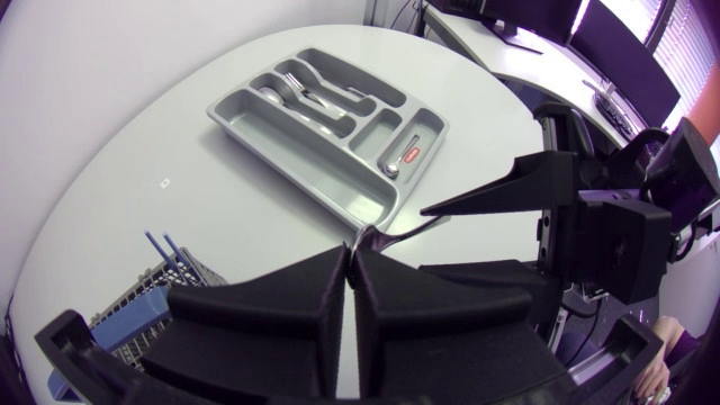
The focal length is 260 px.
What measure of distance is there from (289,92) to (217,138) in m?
0.162

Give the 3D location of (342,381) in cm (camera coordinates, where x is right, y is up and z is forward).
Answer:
(-0.8, -24.5, 24.5)

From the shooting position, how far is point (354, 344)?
27.3cm

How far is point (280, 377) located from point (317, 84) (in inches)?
20.37

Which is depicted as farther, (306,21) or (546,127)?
(306,21)

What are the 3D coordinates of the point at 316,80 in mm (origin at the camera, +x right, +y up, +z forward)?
(-66, 209, 484)

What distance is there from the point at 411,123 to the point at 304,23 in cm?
64.9

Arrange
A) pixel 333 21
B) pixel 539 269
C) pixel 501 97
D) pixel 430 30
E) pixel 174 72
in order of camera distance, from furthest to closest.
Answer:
1. pixel 430 30
2. pixel 333 21
3. pixel 501 97
4. pixel 174 72
5. pixel 539 269

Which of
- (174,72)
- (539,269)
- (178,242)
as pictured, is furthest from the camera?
(174,72)

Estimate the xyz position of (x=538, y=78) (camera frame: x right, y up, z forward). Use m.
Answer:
(0.752, 0.420, 0.746)

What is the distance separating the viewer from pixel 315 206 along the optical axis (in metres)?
0.371

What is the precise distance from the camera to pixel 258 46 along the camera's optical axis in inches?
23.92

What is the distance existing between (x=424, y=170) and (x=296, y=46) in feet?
1.614

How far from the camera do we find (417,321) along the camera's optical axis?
3.4cm

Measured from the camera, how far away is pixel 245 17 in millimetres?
579

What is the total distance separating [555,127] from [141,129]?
67.0cm

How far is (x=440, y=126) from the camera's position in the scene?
18.01 inches

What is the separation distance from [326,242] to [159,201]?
0.295 meters

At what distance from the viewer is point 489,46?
80.3 centimetres

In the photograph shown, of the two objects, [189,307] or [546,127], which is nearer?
[189,307]

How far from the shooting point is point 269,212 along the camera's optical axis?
359mm

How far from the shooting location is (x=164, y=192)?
35.4cm

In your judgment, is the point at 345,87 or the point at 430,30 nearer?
the point at 345,87
